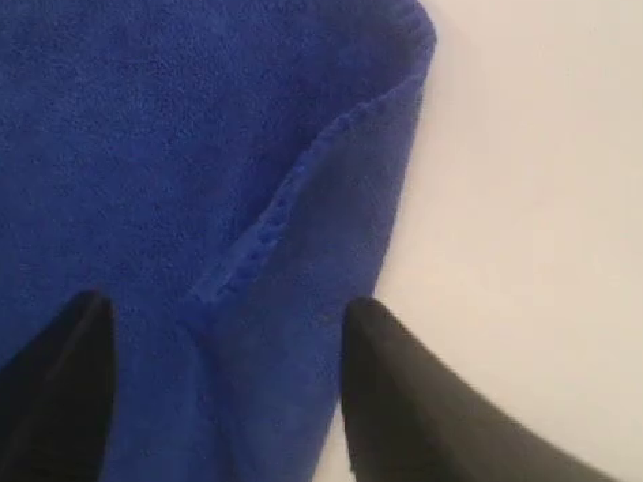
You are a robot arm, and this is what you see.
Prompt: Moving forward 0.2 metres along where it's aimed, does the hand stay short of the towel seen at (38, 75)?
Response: Nope

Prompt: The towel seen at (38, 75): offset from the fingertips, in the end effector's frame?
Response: Shift 5.5 centimetres to the left, 2.8 centimetres up and 9.9 centimetres forward.

